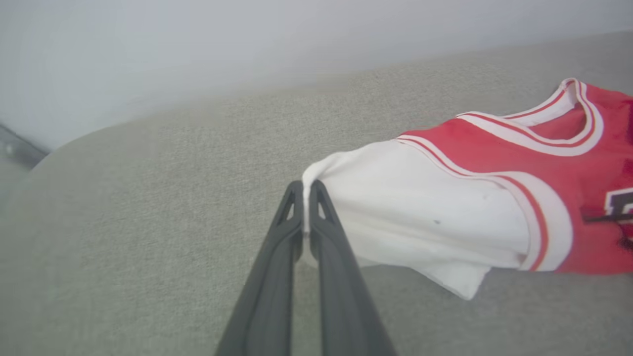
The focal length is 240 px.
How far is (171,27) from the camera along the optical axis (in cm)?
38.0

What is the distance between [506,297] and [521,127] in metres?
0.146

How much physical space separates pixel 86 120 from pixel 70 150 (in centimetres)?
28.0

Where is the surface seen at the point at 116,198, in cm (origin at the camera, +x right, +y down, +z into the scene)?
(-19.6, 2.6, 23.3)

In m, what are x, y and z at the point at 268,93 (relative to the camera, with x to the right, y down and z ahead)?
(-0.060, -0.101, 0.311)

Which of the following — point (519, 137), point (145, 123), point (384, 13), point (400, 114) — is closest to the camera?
point (519, 137)

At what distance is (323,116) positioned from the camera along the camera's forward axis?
26.6 cm

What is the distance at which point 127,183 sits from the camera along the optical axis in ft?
0.793

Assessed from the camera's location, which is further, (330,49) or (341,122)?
(330,49)

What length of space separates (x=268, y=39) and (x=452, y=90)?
31.2 centimetres

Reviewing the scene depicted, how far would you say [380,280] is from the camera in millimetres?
163

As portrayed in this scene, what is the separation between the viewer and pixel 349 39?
1.437ft

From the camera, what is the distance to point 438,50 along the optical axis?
48.1 centimetres

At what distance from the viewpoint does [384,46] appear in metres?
0.459

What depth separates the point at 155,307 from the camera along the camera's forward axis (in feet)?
0.558

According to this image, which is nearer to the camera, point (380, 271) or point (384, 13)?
point (380, 271)

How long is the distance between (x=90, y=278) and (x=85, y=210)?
0.077 m

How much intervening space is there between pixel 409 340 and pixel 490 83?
0.276 metres

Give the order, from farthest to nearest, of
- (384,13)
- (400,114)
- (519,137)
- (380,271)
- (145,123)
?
(384,13) → (145,123) → (400,114) → (519,137) → (380,271)

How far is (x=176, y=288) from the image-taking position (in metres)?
0.176

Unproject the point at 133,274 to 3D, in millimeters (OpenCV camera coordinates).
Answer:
(-144, 81, 186)

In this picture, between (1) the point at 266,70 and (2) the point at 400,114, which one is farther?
(1) the point at 266,70

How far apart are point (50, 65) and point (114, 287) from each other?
463 millimetres
